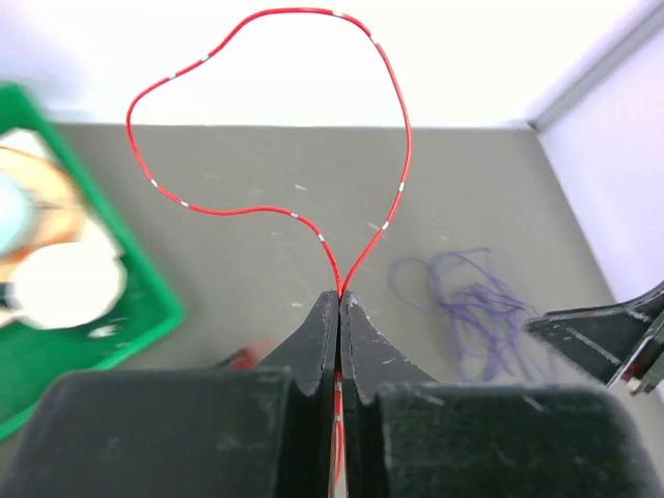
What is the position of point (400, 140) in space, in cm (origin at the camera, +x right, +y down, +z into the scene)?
(11.7, -20.1, 74.5)

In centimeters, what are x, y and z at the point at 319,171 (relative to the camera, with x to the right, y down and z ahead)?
(-3.0, -12.7, 66.1)

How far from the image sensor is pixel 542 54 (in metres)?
0.706

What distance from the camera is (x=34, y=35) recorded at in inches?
18.91

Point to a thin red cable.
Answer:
[399, 156]

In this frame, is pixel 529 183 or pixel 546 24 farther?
pixel 529 183

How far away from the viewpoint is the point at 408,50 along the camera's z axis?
2.073 feet

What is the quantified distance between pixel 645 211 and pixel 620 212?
0.043m

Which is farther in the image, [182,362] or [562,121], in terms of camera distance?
[562,121]

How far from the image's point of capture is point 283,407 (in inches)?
1.49

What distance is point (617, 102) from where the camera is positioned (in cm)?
74.6

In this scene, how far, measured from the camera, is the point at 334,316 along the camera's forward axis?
0.114 m

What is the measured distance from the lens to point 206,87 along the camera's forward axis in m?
0.607

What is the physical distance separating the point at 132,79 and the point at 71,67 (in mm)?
72

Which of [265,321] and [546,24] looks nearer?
[265,321]

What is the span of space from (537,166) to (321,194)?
481mm

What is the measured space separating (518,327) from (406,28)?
19.41 inches

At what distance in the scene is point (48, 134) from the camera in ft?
1.608
